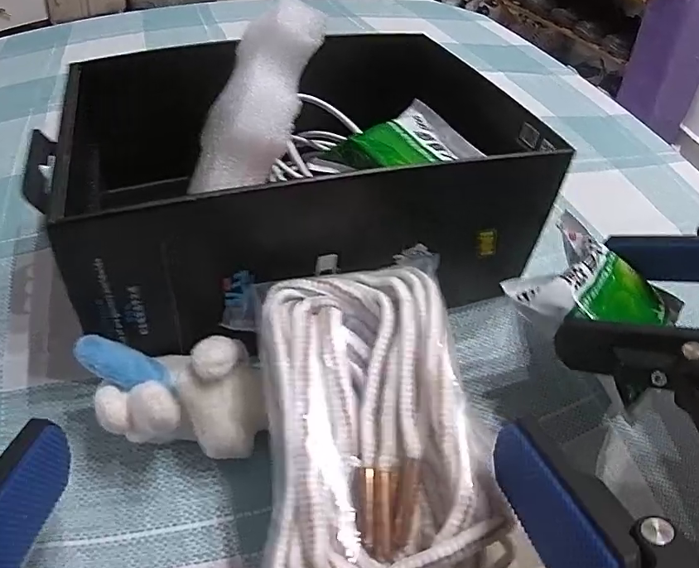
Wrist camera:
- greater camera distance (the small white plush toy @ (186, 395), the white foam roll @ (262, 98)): The white foam roll
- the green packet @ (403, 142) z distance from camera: 207 millimetres
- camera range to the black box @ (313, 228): 149 millimetres
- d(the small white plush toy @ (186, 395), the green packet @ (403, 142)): 135 millimetres
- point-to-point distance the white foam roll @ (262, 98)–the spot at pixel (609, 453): 187 millimetres
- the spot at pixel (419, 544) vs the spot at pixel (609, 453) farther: The spot at pixel (609, 453)
